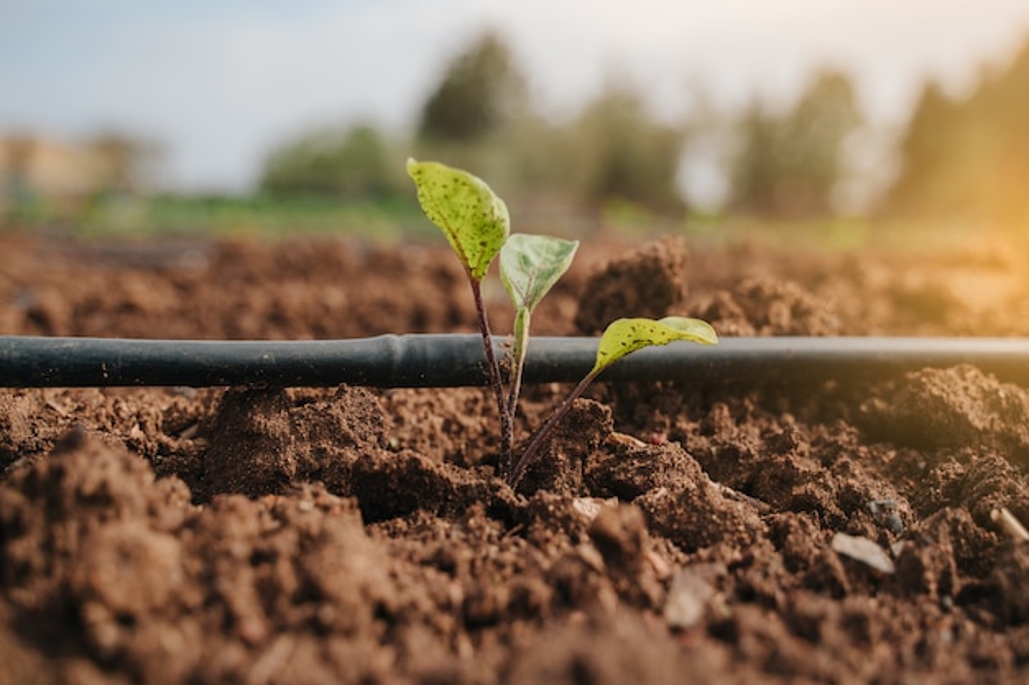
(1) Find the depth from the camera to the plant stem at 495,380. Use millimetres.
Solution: 345 millimetres.
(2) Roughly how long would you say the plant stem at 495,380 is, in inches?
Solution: 2.5 inches.
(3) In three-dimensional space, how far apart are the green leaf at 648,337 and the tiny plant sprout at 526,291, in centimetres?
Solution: 4.3 centimetres.
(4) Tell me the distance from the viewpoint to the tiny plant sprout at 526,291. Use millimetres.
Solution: 345 millimetres.
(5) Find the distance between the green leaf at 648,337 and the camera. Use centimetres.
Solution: 32.6 centimetres.
